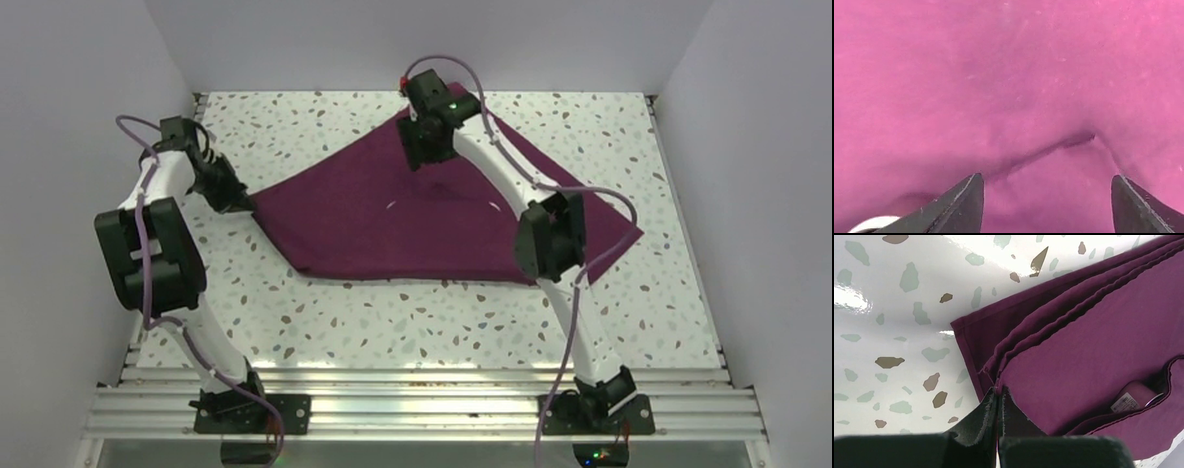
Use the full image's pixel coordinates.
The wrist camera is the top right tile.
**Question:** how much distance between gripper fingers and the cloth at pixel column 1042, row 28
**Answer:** 9.9 cm

